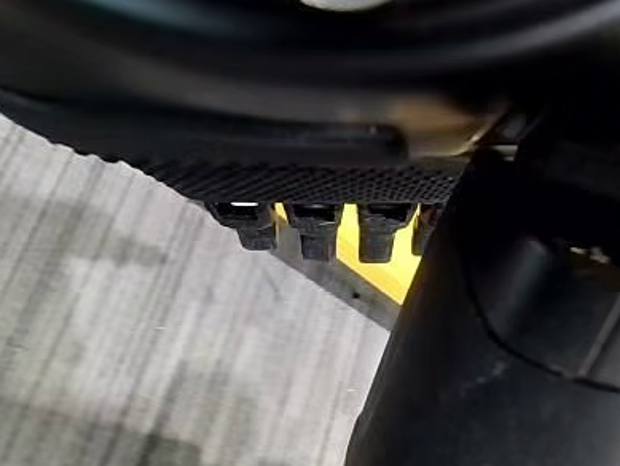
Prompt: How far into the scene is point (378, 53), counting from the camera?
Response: about 5.2 centimetres

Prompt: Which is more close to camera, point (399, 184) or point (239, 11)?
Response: point (239, 11)

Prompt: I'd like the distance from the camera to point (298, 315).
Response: about 70.9 centimetres

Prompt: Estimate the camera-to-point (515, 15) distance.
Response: about 4.7 centimetres

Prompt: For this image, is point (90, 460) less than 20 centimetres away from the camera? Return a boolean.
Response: false

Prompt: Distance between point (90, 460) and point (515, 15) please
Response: about 57.8 centimetres

